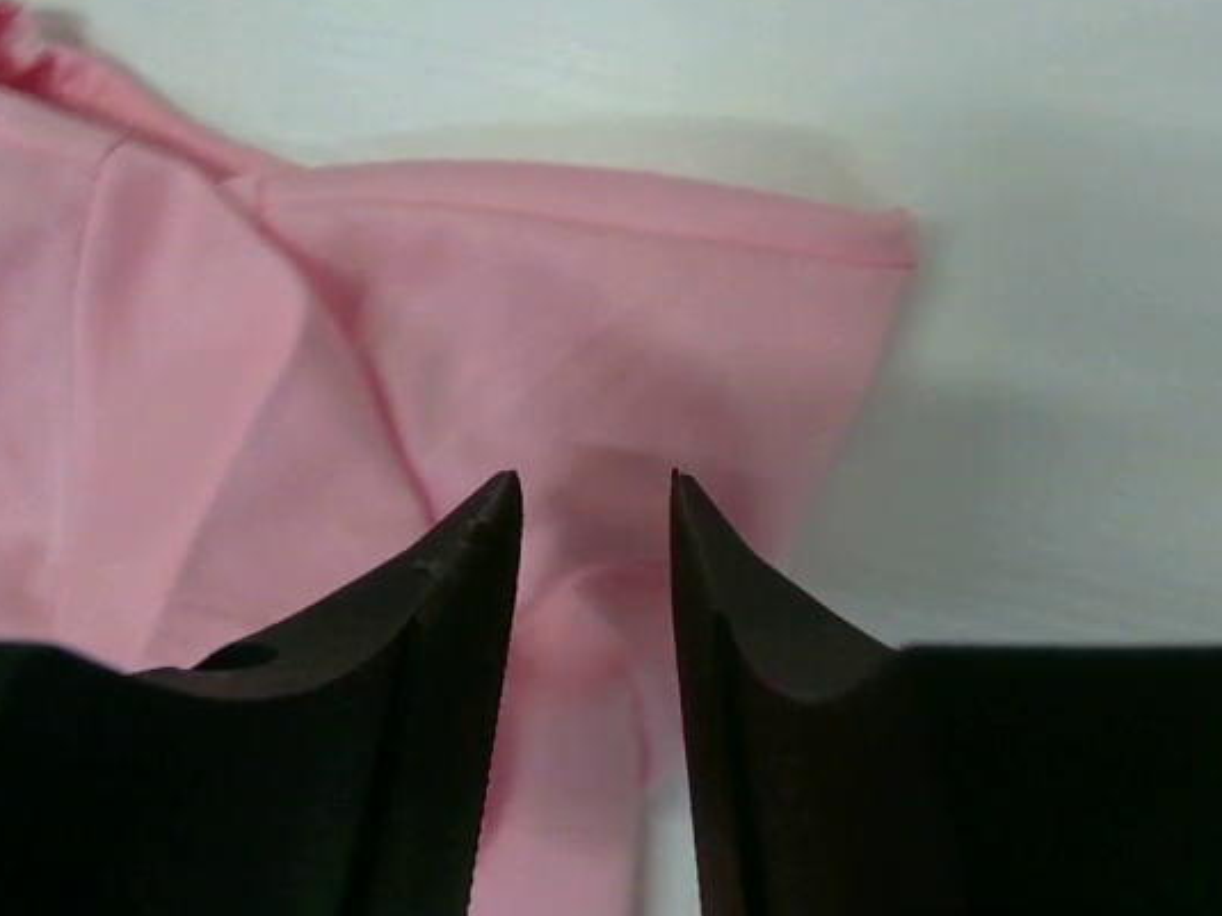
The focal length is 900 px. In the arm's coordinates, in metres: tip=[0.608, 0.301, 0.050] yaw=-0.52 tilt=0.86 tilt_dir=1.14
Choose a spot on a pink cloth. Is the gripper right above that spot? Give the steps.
Pink cloth: at (193, 373)
Where the gripper would land: (603, 484)
Offset right in the picture ≈ -0.072 m
Offset up in the picture ≈ 0.020 m
Picture right, in the arm's axes = (cos(yaw), sin(yaw)) = (cos(-0.52), sin(-0.52)) = (0.868, -0.497)
Picture up, in the arm's axes = (-sin(yaw), cos(yaw)) = (0.497, 0.868)
Move = offset right × picture right + offset up × picture up = -0.072 × (0.868, -0.497) + 0.020 × (0.497, 0.868) = (-0.053, 0.053) m
Target = tip + move = (0.608, 0.301) + (-0.053, 0.053) = (0.555, 0.354) m
Length of the move = √((-0.053)² + 0.053²) = 0.075 m
Lined up (within 0.02 m)? 0.075 ≥ 0.02, so no
